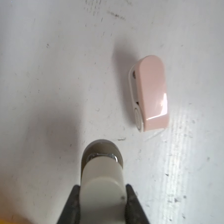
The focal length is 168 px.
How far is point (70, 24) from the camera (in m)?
0.185
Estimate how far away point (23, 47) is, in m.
0.182
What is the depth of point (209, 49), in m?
0.187
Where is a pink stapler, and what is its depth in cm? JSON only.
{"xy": [150, 93], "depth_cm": 14.6}
